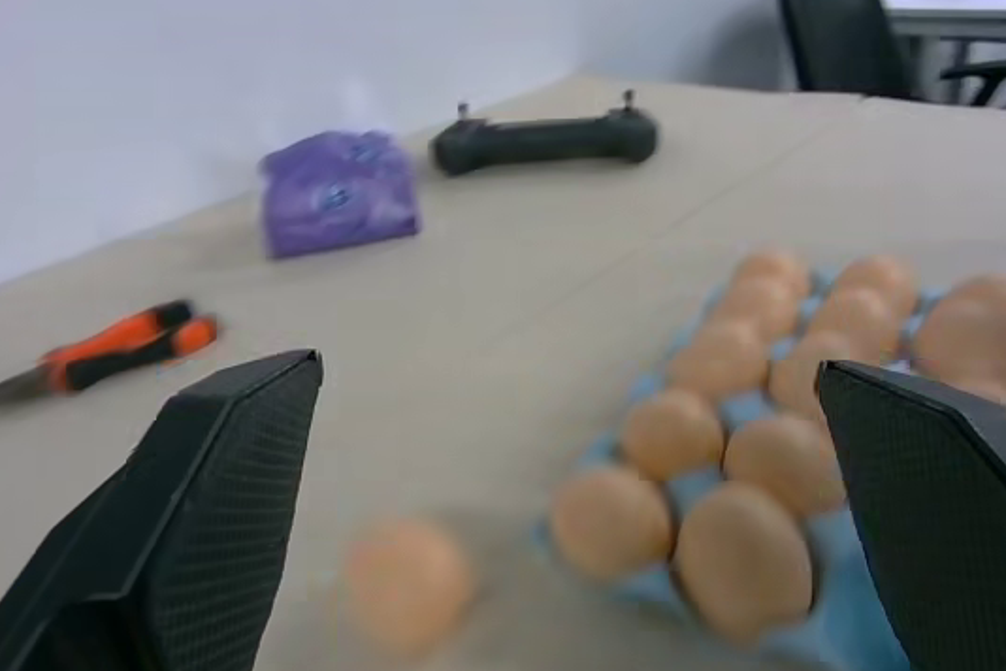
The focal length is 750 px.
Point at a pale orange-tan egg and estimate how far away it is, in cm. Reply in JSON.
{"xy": [671, 434], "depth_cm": 27.0}
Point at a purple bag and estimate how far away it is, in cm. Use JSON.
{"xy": [340, 187], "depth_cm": 55.7}
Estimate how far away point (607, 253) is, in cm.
51.9
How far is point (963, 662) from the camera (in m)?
0.071
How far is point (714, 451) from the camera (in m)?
0.270
